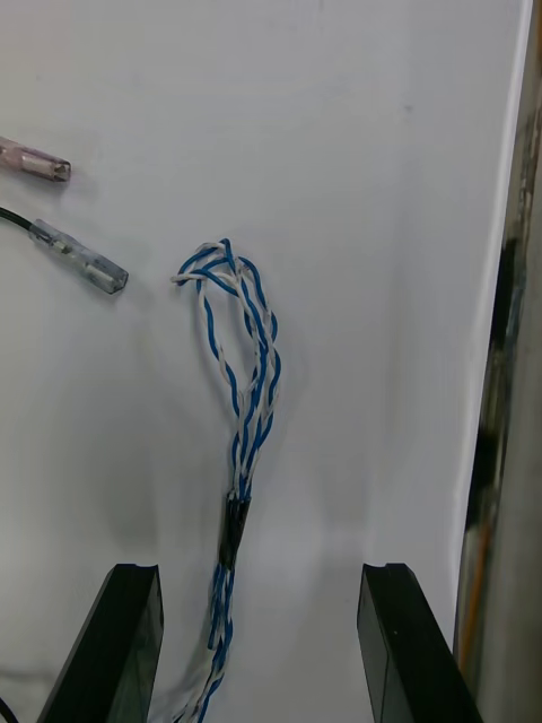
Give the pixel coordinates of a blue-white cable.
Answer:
(242, 397)

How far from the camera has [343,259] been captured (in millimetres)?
107

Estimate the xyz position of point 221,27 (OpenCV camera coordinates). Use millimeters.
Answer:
(-9, -73, 96)

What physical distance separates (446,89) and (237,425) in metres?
0.09

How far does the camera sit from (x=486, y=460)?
0.387 ft

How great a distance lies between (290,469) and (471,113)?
96mm

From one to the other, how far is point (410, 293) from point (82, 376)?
82mm

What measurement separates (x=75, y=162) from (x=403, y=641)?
0.12 meters

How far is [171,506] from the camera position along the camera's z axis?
11.5cm

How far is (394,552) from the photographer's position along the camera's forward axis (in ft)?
0.40

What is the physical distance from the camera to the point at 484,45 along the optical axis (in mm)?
100

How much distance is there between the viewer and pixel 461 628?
125mm

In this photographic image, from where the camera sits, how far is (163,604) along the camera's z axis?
4.69 inches

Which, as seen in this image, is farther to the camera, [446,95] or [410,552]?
[410,552]

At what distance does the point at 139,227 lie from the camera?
0.337ft

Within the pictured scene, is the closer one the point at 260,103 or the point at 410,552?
the point at 260,103

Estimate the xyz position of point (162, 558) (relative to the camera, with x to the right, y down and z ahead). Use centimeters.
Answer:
(-2.6, 5.2, 11.7)
